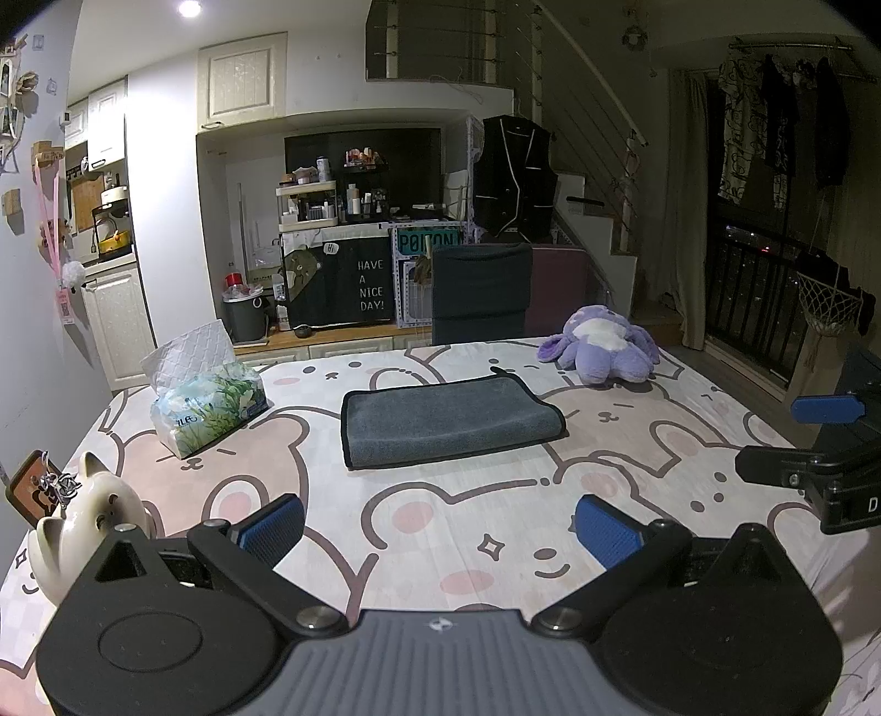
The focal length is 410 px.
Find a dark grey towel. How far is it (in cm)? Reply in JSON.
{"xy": [450, 420], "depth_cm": 57.8}
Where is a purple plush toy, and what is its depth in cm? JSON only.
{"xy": [603, 353], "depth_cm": 67.0}
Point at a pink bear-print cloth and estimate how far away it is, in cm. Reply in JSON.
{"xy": [495, 518], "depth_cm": 43.2}
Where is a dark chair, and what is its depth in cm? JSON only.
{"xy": [480, 295], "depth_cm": 142.9}
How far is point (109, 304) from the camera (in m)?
1.79
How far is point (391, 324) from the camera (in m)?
2.35
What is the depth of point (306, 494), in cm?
46.2
